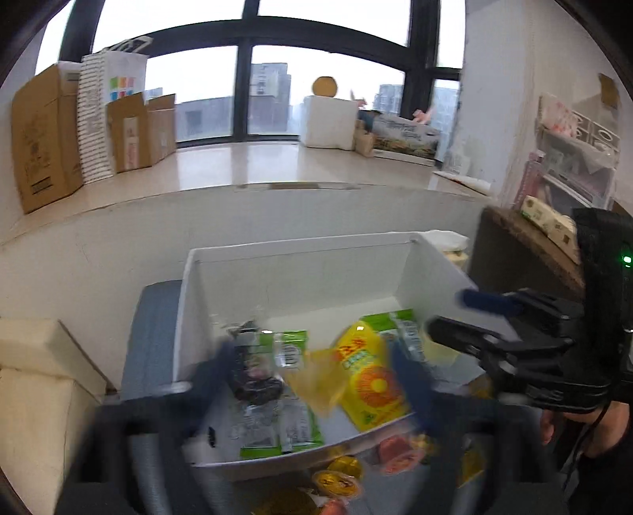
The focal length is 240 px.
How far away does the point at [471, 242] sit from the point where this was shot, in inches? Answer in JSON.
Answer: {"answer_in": 25.4}
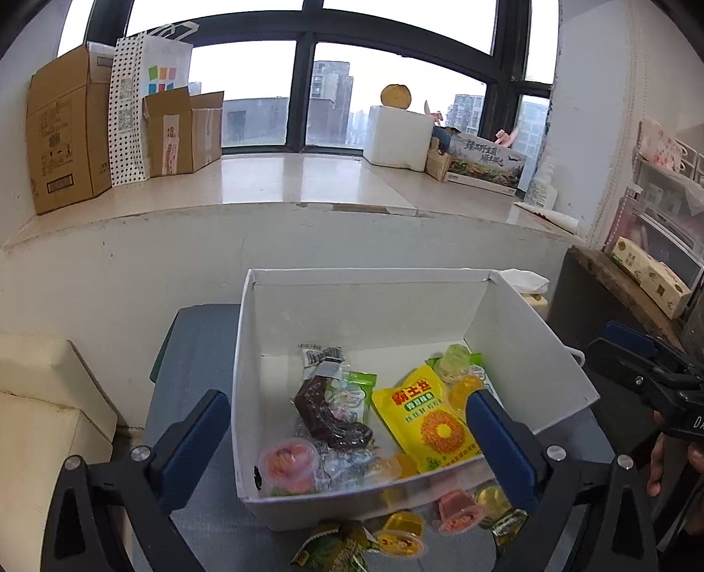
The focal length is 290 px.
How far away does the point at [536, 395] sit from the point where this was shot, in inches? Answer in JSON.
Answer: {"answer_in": 9.6}
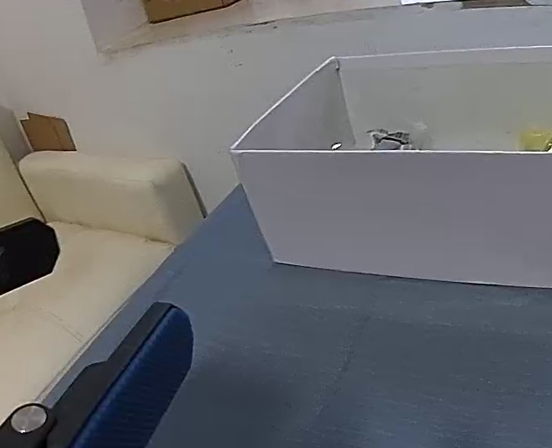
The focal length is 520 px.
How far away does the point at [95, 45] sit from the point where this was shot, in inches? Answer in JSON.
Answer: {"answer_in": 40.2}
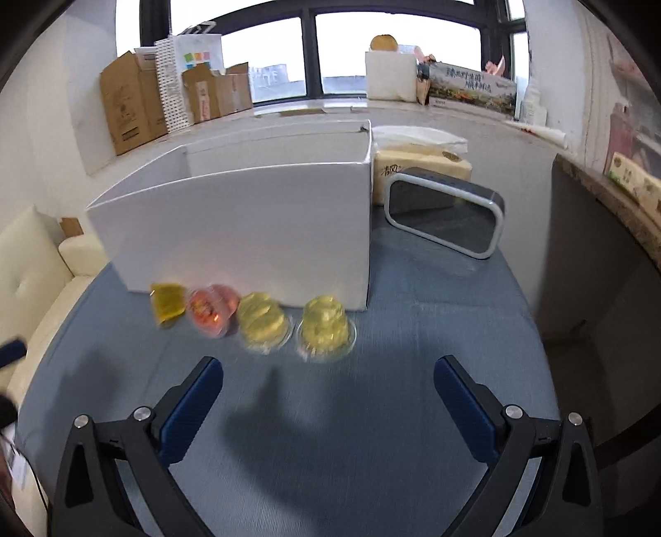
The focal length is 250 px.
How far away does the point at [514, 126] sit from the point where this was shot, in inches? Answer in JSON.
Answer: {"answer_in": 16.8}
